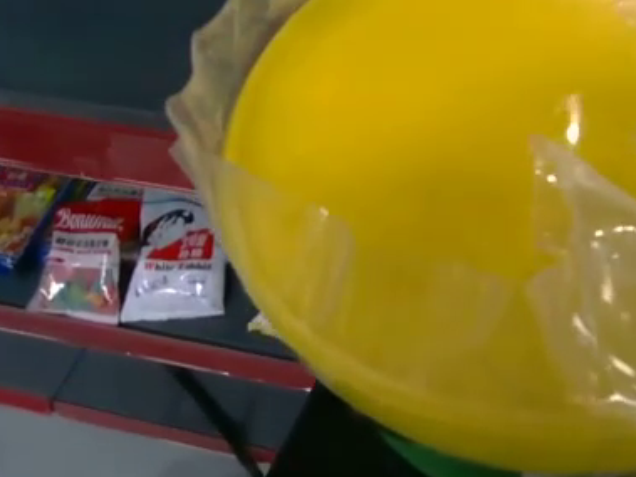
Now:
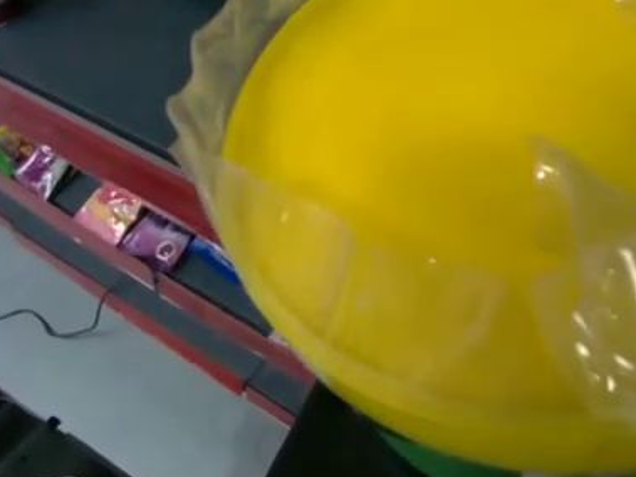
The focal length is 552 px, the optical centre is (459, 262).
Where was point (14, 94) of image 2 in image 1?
out of view
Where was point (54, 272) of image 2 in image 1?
out of view
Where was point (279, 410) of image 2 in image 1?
[102, 414]
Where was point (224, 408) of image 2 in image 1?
[42, 437]
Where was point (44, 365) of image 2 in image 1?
out of view
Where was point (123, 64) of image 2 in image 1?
out of view
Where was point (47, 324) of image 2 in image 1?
out of view
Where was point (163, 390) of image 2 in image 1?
out of view
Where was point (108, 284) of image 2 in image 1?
out of view
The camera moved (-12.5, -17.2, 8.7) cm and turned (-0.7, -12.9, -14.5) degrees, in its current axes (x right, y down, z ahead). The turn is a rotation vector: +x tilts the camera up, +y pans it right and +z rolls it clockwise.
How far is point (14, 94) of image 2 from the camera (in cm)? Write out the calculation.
Match in image 1: out of view, so can't triangulate
Depth: about 43.2 cm
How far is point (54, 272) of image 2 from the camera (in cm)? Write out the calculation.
Match in image 1: out of view, so can't triangulate
Depth: about 143.5 cm
